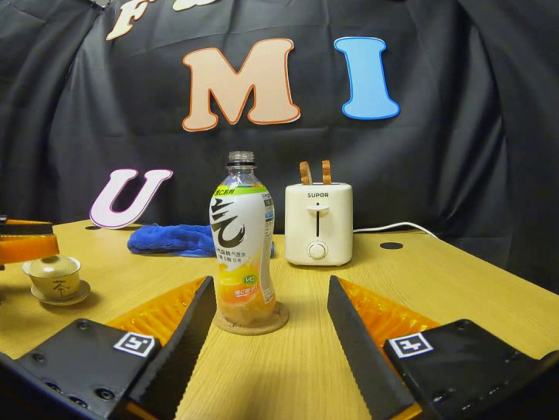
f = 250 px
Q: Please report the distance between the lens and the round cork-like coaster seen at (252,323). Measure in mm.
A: 228 mm
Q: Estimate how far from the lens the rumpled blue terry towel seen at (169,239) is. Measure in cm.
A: 47 cm
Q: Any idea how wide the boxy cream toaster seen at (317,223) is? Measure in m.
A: 0.12 m
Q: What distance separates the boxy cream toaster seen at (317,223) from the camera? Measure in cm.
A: 43 cm
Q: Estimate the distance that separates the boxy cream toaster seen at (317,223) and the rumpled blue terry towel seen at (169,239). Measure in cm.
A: 31 cm
